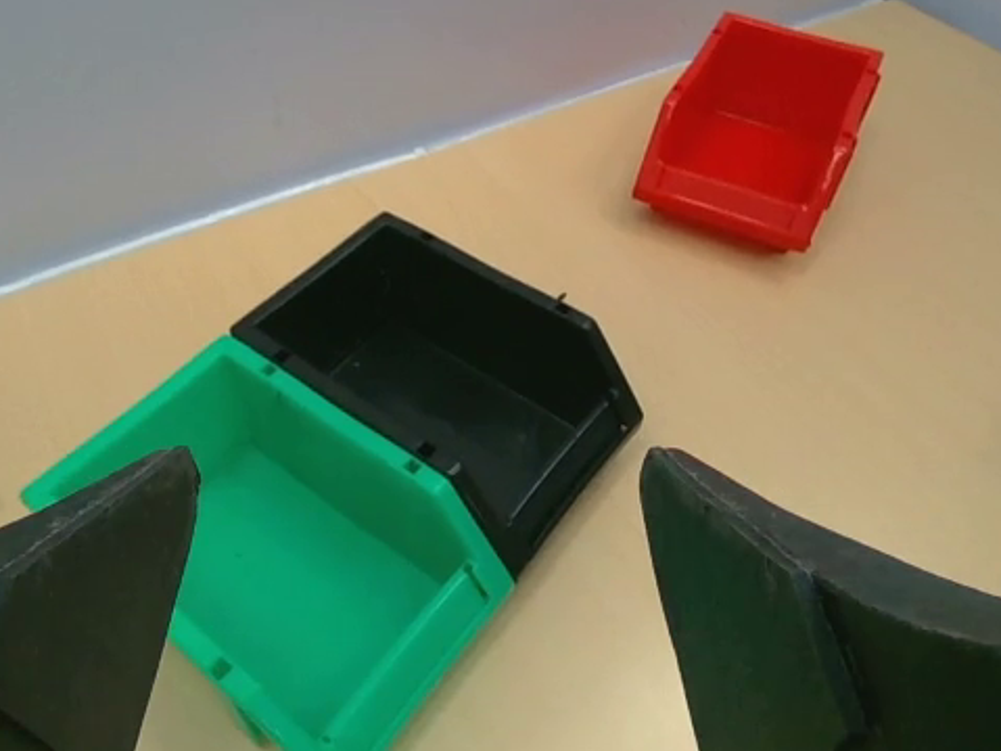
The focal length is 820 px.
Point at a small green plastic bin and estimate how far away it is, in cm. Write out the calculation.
Position in the image: (343, 576)
Endpoints: (147, 398), (429, 689)
Size in the image = √((429 - 147)² + (689 - 398)²) = 405 px
Actual size ≈ 18.2 cm
Distance from the camera = focal length × actual size / size in the image = 820 × 18.2 / 405 = 36.8 cm
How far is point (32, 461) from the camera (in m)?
0.449
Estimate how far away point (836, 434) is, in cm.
46.4
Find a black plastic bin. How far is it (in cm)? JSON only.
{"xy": [481, 373], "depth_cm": 48.7}
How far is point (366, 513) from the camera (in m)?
0.406
